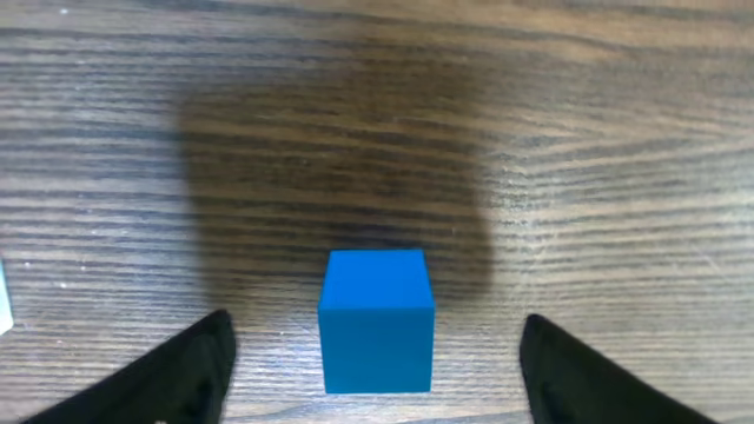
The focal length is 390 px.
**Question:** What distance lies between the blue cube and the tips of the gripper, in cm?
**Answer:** 1.9

